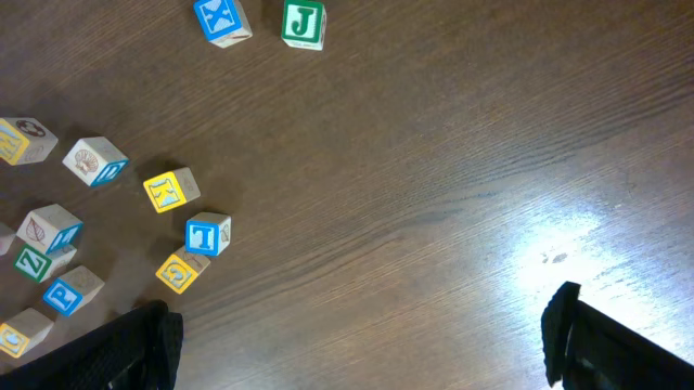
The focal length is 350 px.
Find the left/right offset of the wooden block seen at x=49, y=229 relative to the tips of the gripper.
It's 27.2 centimetres left.
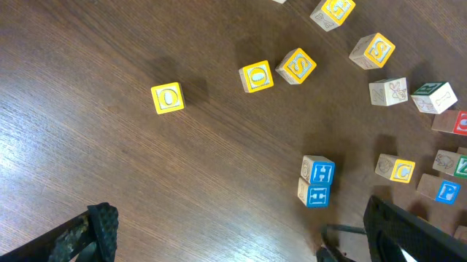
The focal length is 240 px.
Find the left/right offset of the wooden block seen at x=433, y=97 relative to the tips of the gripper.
It's 25.6 centimetres right.
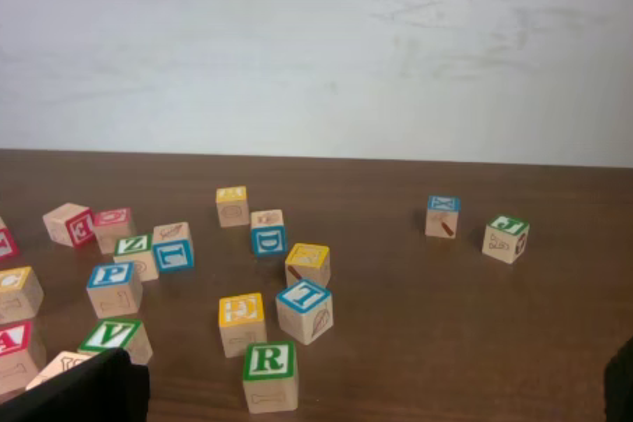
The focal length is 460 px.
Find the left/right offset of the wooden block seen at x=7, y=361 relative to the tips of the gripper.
It's 22.3 centimetres left.
